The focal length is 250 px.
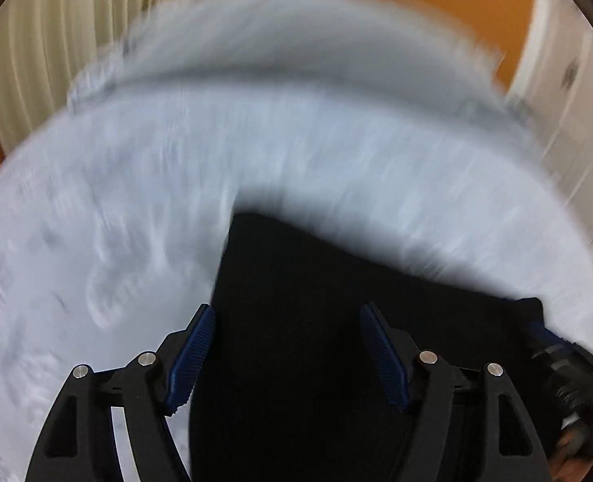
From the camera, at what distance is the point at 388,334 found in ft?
0.301

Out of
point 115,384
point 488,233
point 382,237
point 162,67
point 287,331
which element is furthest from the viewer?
point 162,67

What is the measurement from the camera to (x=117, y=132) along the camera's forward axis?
30.1 centimetres

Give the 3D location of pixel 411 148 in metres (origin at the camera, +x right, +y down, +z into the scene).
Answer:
(0.193, -0.155, 0.374)

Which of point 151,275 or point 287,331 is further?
point 151,275

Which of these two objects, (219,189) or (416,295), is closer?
(416,295)

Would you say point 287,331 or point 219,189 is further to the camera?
point 219,189

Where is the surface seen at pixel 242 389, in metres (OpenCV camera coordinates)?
(-0.026, 0.073, 0.108)

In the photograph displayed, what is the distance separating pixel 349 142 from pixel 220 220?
22.9 cm

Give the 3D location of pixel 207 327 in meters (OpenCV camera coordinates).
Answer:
(-0.042, 0.041, 0.111)

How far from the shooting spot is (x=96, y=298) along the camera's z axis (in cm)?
14.9

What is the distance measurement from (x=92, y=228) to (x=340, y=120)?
1.302ft

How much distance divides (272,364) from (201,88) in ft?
1.747

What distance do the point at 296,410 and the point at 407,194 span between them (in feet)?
0.865

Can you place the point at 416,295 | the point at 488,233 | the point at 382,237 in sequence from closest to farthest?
1. the point at 416,295
2. the point at 382,237
3. the point at 488,233

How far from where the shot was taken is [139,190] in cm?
22.7

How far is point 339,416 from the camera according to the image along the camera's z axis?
10.7cm

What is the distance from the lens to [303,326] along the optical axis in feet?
0.437

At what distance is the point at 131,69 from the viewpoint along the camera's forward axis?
414 millimetres

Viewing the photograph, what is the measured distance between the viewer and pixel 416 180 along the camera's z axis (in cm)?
31.0

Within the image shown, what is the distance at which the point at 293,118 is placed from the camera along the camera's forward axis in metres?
0.373

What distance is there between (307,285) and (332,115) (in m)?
0.362

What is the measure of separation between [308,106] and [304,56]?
0.555 ft
